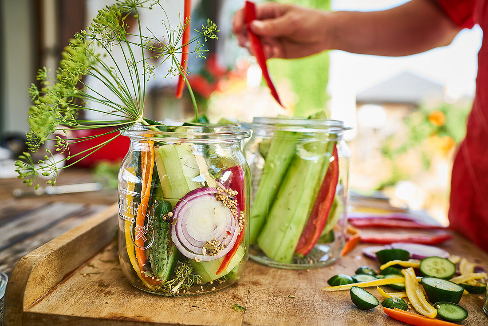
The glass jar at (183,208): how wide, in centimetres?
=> about 10.7 cm
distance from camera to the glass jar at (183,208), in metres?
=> about 0.420 m
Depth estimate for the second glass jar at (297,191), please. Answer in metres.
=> about 0.505 m
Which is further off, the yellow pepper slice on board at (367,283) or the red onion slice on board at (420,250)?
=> the red onion slice on board
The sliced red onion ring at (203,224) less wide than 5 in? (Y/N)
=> Y
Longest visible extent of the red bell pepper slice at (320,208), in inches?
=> about 4.3 in
